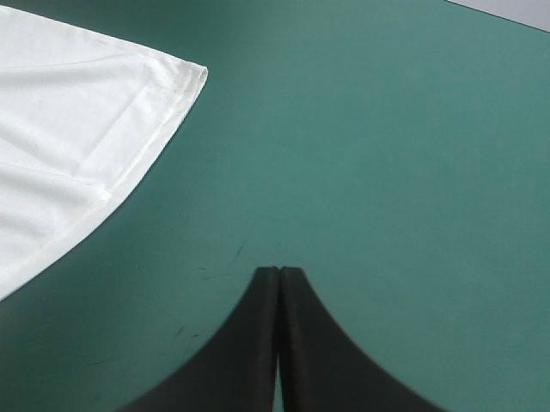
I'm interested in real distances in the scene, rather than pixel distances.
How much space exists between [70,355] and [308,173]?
0.261 metres

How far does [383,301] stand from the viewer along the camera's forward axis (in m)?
0.388

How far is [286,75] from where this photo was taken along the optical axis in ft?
1.574

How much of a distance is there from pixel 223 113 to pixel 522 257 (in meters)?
0.334

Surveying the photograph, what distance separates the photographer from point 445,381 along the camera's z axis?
36.5cm

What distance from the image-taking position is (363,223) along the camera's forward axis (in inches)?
16.43

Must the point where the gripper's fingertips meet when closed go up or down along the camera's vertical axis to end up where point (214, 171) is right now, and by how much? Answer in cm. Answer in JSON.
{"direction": "up", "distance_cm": 4.7}

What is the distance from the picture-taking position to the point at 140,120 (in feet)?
1.403

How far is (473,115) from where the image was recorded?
49.1 cm

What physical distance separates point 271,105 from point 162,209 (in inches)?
6.40

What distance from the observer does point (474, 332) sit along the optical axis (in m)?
0.386

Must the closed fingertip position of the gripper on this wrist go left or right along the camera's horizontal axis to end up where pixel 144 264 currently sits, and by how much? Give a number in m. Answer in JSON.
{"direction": "left", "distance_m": 0.114}

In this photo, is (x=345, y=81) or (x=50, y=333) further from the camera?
(x=345, y=81)

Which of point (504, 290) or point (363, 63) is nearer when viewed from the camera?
point (504, 290)

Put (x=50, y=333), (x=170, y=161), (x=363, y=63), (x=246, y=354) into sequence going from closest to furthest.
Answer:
(x=246, y=354)
(x=50, y=333)
(x=170, y=161)
(x=363, y=63)

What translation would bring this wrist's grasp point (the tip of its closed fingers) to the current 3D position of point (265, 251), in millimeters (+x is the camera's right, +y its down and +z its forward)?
(-10, 29, 270)

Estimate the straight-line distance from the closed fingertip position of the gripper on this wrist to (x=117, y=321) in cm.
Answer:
27.4

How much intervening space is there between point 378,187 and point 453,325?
5.70 inches

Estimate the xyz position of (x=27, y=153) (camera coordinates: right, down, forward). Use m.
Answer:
(-0.229, -0.031, 0.396)

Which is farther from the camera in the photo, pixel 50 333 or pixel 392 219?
pixel 392 219

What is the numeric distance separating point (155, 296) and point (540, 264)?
14.52 inches

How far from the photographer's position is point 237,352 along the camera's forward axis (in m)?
0.076

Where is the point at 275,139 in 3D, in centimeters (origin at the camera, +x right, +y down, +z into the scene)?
(0.1, -4.9, 44.3)

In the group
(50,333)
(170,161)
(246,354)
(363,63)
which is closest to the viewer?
(246,354)

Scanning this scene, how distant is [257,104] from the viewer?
0.458 m

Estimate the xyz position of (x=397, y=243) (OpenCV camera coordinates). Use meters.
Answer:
(0.120, 0.056, 0.413)

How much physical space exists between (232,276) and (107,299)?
105 millimetres
